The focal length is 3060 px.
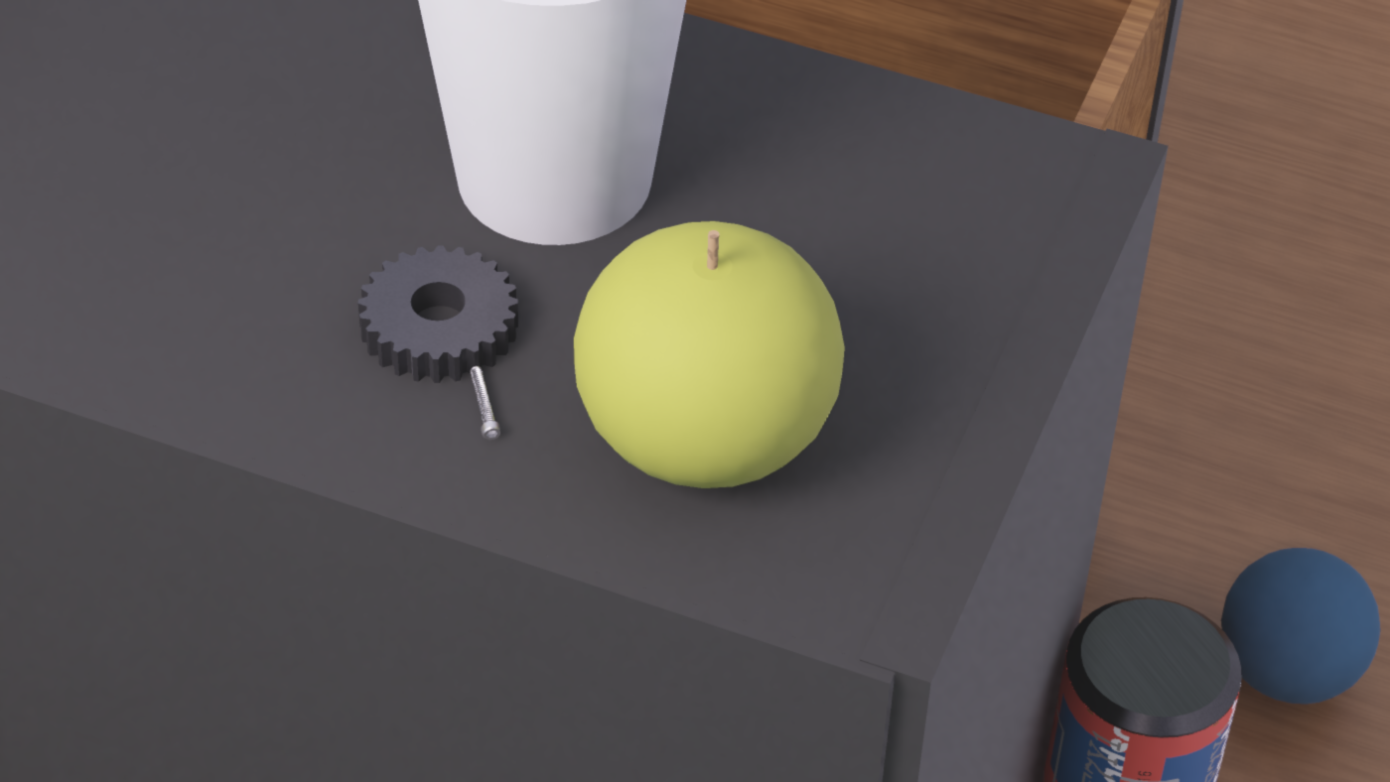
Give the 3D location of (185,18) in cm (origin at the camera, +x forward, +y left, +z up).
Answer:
(84.1, 14.0, 10.3)

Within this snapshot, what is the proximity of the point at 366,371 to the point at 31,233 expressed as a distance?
0.330ft

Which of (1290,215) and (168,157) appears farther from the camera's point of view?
(1290,215)

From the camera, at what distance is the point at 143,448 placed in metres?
0.74

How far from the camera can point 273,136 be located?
810 mm

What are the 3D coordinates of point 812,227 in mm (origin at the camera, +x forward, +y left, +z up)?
(791, -30, 42)

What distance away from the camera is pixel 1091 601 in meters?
1.11

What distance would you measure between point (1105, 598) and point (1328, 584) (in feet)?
0.31

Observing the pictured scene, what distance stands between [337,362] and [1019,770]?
28.1 cm

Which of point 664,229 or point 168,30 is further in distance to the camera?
point 168,30

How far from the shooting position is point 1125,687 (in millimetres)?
915

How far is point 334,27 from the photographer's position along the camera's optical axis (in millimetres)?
840

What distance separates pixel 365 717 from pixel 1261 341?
0.53 m

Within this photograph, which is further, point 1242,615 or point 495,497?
point 1242,615

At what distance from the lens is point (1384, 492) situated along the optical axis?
1.15 m

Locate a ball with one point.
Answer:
(1302, 625)

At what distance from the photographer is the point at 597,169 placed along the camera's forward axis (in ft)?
2.50

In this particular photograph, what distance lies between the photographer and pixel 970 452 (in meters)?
0.74
